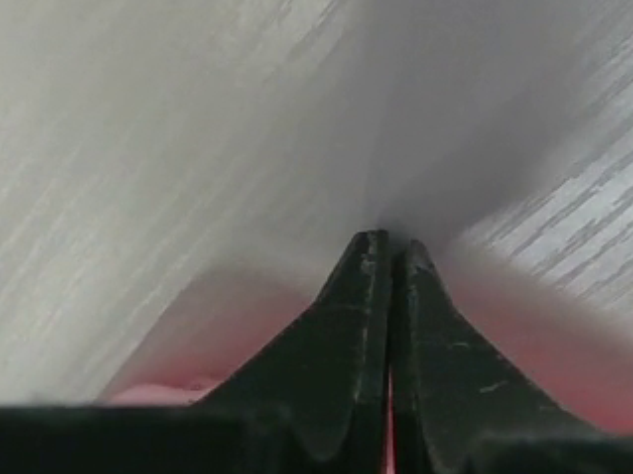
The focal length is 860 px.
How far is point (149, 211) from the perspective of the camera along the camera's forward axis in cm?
15.6

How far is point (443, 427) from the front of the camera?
7.4 cm

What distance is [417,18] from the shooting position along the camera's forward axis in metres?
0.12

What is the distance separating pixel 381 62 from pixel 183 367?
80 mm

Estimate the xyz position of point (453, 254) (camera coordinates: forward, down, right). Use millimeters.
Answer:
(147, 3, 24)

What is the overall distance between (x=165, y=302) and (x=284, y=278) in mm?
25

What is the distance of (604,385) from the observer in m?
0.16

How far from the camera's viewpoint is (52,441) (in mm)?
35

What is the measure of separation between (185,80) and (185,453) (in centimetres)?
11.0

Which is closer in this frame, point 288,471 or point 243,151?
point 288,471

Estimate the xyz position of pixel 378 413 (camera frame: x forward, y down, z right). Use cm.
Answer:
(8.2, 1.6, 0.6)

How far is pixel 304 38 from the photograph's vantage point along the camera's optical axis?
0.13 metres

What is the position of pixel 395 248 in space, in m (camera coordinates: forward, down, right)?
(0.143, 0.002, 0.013)

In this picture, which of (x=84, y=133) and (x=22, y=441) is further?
(x=84, y=133)

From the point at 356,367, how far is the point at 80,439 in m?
0.06

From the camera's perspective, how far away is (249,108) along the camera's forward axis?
0.14 meters

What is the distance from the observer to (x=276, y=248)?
155mm

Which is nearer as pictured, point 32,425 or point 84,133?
point 32,425

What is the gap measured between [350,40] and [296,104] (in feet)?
0.05

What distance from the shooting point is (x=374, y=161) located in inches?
5.50

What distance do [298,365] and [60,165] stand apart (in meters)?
0.08
